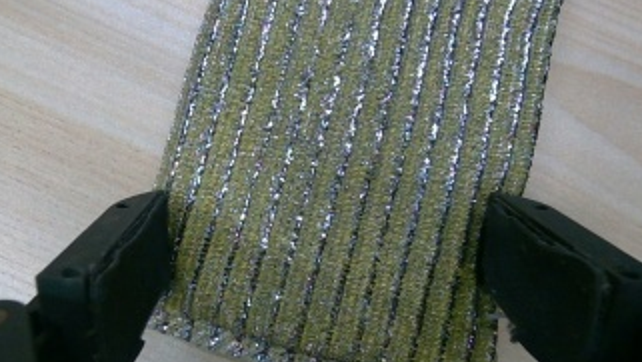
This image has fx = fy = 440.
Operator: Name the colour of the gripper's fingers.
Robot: The gripper's fingers are black.
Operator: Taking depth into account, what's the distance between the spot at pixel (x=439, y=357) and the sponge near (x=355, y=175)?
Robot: 4.3 centimetres
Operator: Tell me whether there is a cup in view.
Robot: No, there is no cup in view.
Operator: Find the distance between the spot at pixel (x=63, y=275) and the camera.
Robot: 5.9 centimetres
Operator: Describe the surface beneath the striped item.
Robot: It is a light surface with a wood-grain look.
